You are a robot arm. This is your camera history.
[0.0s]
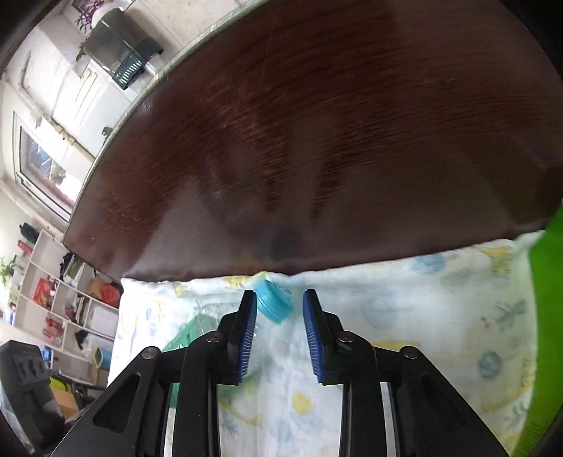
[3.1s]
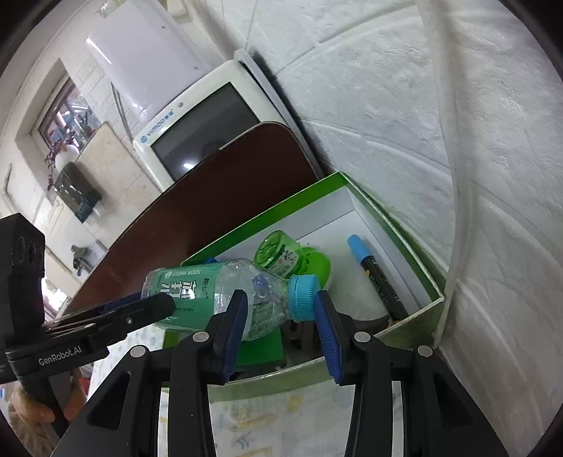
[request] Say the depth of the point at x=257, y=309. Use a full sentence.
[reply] Seen from the camera, the point at x=257, y=309 lies at a depth of 12.5 centimetres.
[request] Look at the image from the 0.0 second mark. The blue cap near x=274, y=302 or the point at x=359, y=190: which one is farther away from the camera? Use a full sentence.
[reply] Of the blue cap near x=274, y=302 and the point at x=359, y=190, the more remote from the camera is the blue cap near x=274, y=302.
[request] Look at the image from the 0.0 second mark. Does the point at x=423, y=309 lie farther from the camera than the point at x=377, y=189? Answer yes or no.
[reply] Yes.
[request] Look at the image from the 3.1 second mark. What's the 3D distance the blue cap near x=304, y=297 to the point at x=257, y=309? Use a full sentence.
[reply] The point at x=257, y=309 lies at a distance from the blue cap near x=304, y=297 of about 3.0 centimetres.
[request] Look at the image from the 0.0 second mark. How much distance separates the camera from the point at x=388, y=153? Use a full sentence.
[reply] The photo places the point at x=388, y=153 at a depth of 6.7 centimetres.
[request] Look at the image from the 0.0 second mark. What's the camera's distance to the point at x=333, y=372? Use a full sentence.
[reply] The point at x=333, y=372 has a depth from the camera of 6.3 centimetres.
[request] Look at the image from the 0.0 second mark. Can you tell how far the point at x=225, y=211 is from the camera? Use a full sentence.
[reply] The camera is separated from the point at x=225, y=211 by 11.0 centimetres.
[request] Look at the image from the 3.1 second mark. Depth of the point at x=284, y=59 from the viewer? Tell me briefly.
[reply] The camera depth at the point at x=284, y=59 is 16.6 centimetres.
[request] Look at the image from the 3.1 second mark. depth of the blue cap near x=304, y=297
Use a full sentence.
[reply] The distance between the camera and the blue cap near x=304, y=297 comes out to 11.6 centimetres.
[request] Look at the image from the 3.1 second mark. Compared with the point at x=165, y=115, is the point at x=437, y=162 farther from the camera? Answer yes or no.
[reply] No.
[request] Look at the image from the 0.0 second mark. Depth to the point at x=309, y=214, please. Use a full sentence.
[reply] Along the camera's viewing axis, the point at x=309, y=214 is 10.3 centimetres out.
